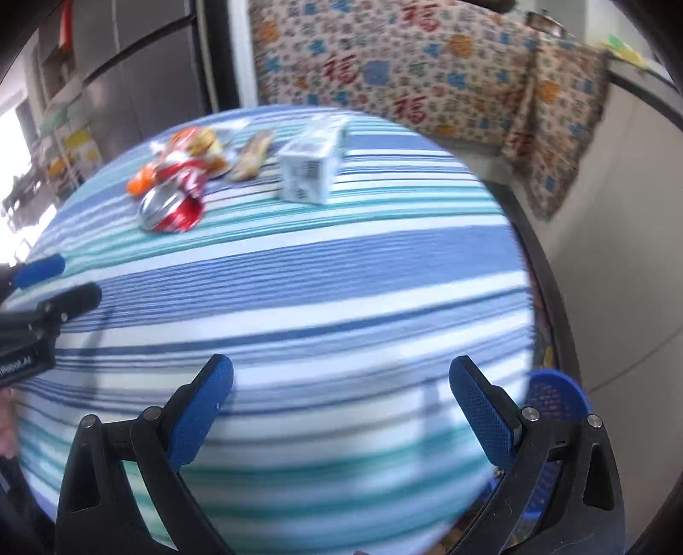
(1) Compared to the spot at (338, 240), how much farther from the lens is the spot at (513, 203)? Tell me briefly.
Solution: 28.1 in.
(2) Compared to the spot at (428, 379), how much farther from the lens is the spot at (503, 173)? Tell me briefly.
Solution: 29.1 in.
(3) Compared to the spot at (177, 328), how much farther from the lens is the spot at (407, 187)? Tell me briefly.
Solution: 3.6 in.
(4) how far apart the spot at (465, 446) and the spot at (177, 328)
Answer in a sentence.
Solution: It's about 7.0 in.
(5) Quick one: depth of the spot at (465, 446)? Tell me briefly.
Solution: Roughly 4.0 in.
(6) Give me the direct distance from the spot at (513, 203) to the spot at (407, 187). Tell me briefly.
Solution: Somewhere around 38.7 in.
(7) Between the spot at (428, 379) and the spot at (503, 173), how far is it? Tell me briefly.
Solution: About 43.2 in.
